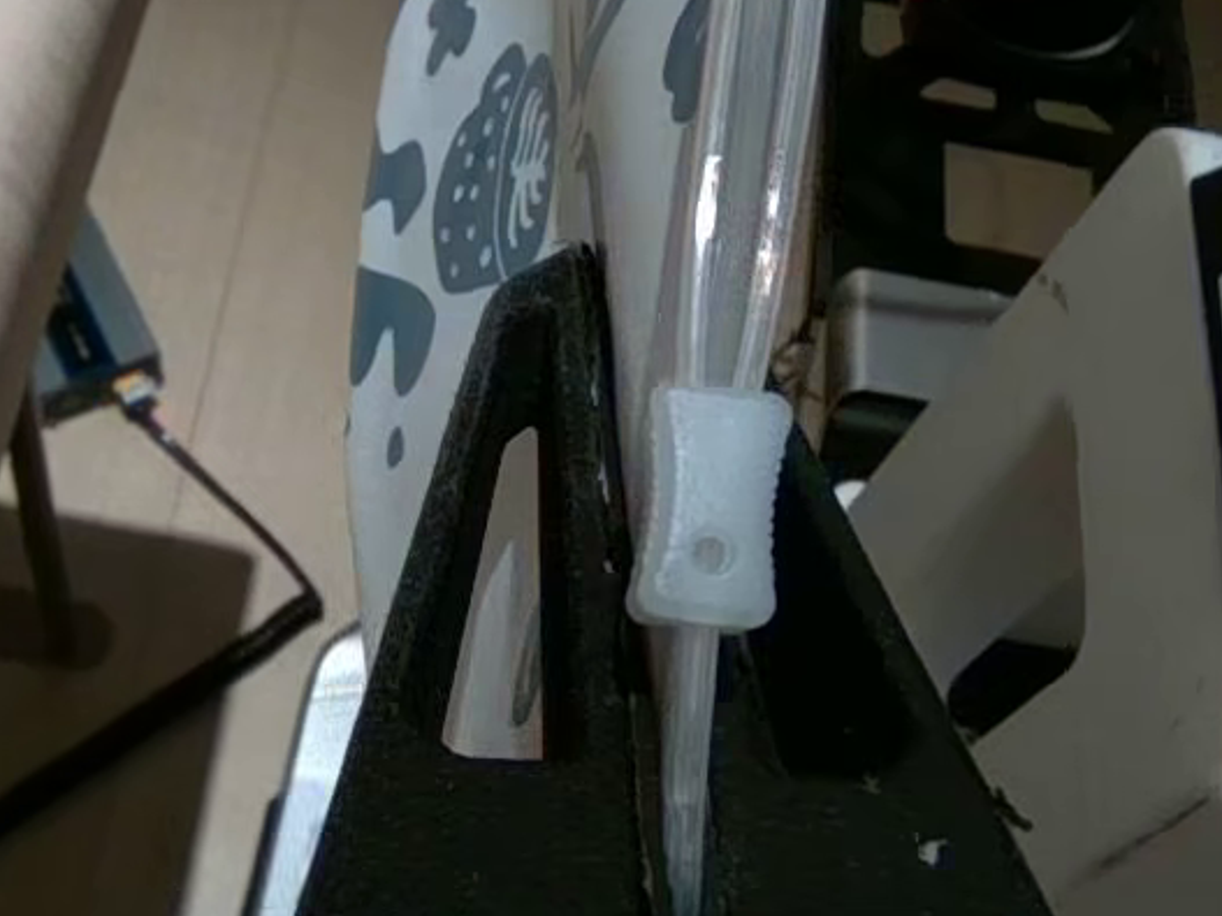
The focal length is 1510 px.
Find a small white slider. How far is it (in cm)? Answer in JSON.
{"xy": [706, 509], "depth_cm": 9.1}
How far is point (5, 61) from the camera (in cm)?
31.9
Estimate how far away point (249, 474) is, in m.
1.089
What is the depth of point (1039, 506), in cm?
36.1
